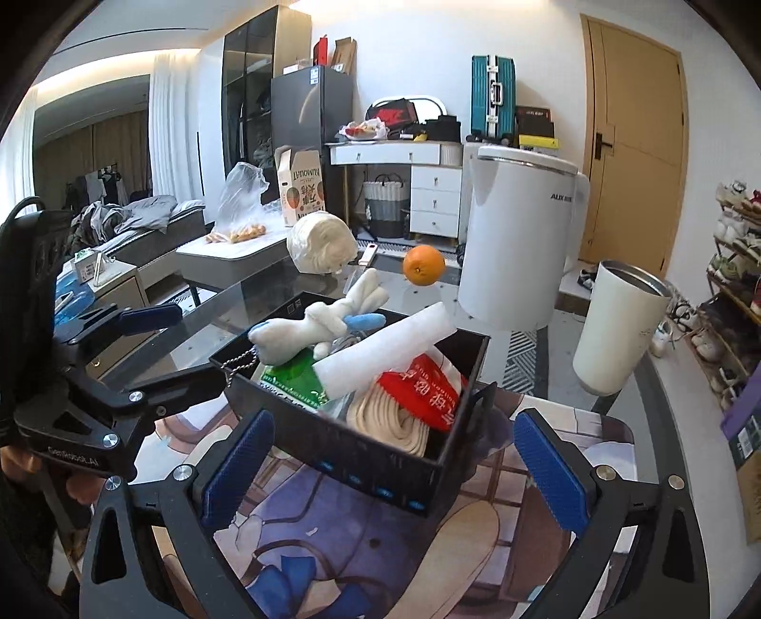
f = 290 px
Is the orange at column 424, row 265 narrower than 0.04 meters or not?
no
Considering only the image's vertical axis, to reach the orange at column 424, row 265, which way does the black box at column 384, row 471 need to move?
up
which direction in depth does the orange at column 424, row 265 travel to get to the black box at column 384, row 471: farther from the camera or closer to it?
closer
